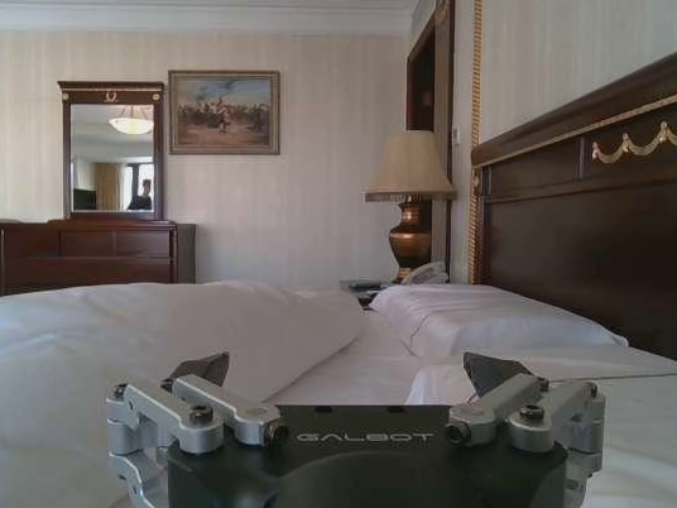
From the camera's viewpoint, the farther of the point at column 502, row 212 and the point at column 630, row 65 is the point at column 502, row 212.
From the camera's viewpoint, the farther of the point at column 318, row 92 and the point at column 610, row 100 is the point at column 318, row 92.
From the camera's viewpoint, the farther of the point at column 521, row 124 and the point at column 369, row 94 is the point at column 369, row 94.
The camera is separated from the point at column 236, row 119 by 347 cm.
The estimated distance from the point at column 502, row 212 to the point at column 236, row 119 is 235 cm.
